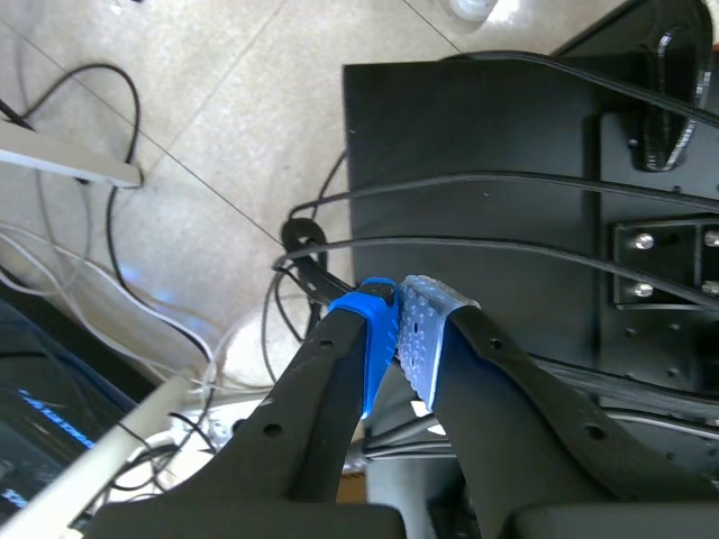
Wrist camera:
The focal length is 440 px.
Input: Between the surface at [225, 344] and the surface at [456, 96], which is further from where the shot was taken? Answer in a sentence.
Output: I'd go with the surface at [225, 344].
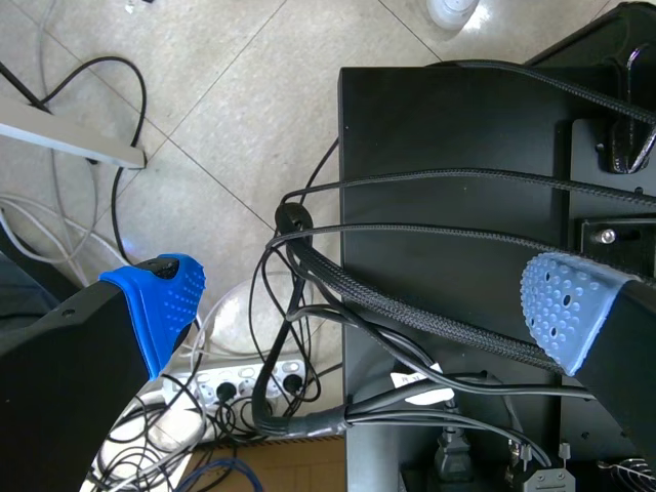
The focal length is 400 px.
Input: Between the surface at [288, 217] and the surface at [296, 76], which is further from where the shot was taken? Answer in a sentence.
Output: I'd go with the surface at [296, 76].
